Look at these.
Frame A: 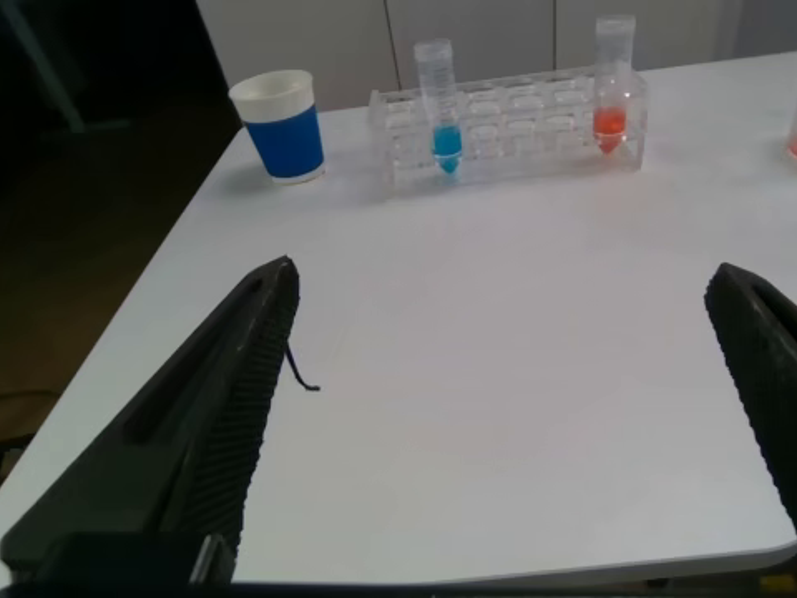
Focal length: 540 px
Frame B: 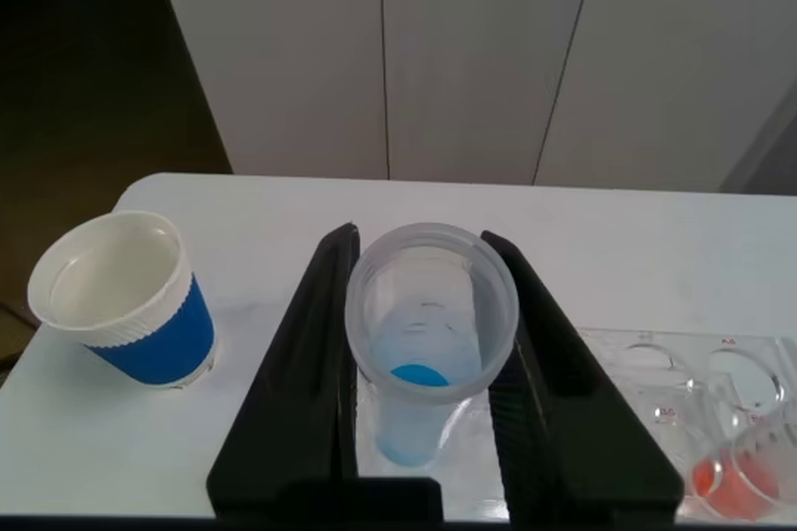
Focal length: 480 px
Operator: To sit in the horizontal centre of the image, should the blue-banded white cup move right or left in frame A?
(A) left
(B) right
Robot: (B) right
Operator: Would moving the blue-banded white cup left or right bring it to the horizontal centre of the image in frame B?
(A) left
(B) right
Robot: (B) right
